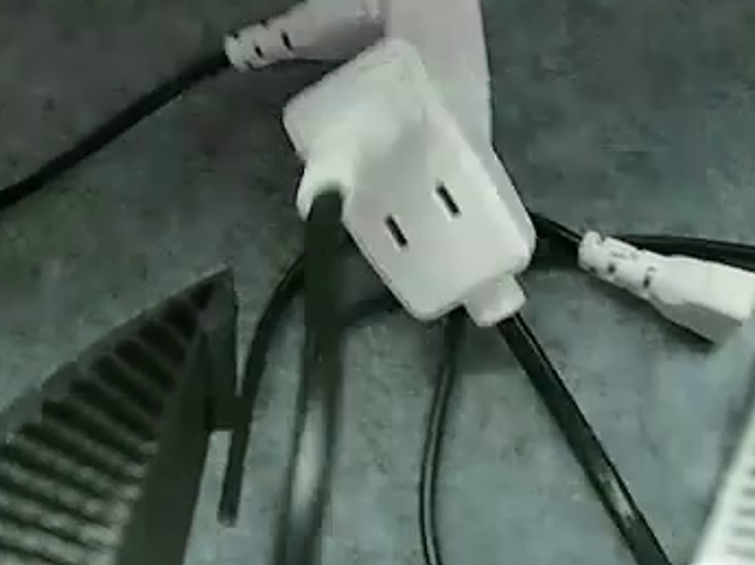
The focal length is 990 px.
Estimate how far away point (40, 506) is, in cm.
8.8
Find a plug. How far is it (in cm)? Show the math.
Position in the image: (434, 215)
Edges: (322, 82), (498, 318)
Apparent size = sqrt((498 - 322)^2 + (318 - 82)^2) = 294 px
True size ≈ 5.7 cm
Distance from the camera = focal length * true size / apparent size = 990 * 5.7 / 294 = 19.2 cm
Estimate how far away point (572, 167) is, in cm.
22.7
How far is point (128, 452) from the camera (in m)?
0.095
